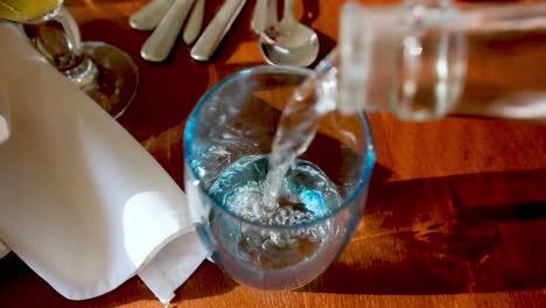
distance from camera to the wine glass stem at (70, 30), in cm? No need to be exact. around 69cm
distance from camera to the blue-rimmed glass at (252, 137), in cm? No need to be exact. around 66cm
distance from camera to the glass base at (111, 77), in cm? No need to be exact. around 72cm
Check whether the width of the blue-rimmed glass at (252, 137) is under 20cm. yes
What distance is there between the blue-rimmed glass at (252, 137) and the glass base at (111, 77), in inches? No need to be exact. around 4in
